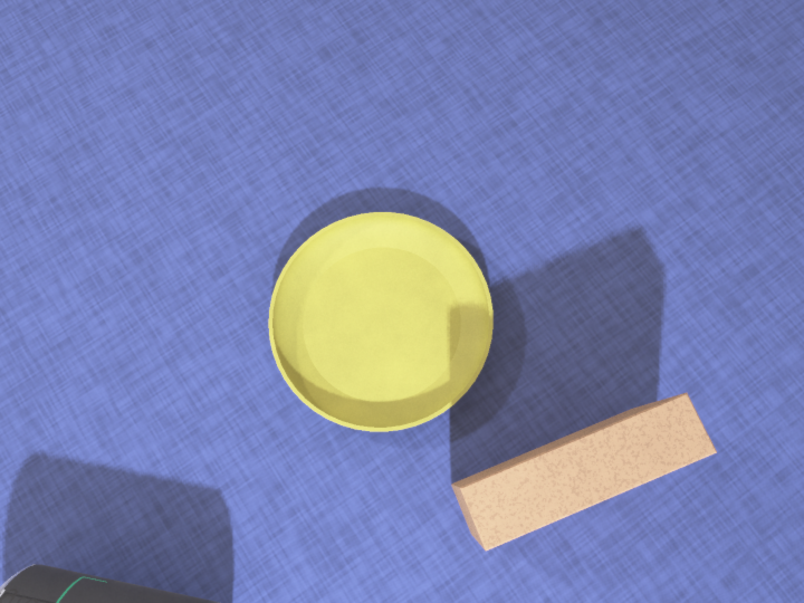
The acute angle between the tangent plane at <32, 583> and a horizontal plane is 62 degrees.
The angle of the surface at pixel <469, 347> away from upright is 64 degrees.
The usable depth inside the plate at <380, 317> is 0.014 m.
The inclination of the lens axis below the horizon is 76 degrees.
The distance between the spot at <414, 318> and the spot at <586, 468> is 0.149 m.
